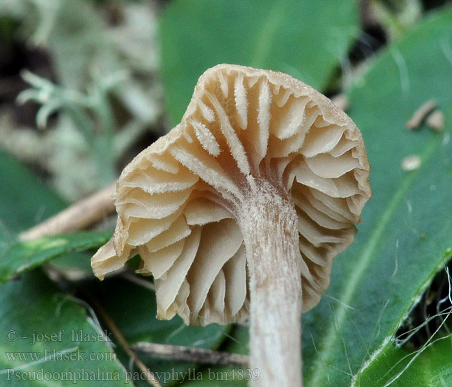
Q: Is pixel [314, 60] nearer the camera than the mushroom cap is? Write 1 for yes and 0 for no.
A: 0
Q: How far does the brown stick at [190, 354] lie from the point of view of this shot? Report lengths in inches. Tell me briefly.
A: The distance between the lens and the brown stick at [190, 354] is 2.1 inches.
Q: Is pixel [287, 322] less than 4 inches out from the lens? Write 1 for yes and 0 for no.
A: 1
